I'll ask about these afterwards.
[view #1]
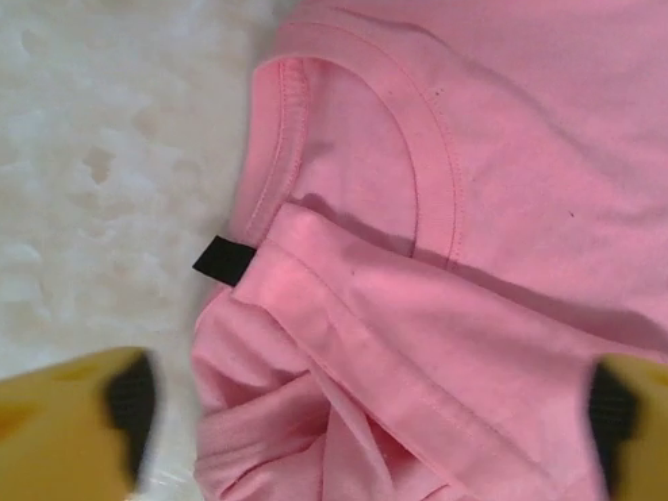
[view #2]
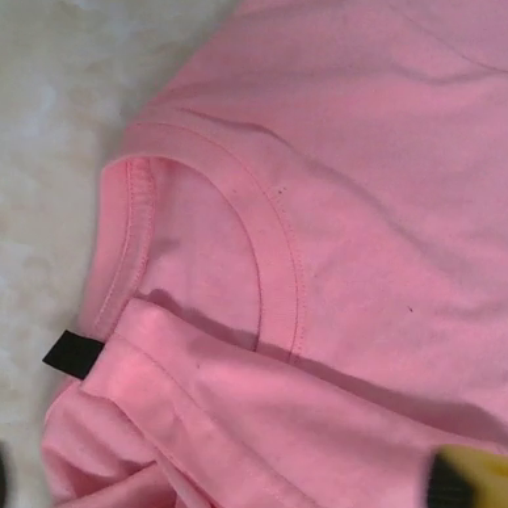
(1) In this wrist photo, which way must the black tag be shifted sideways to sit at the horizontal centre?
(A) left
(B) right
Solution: (B)
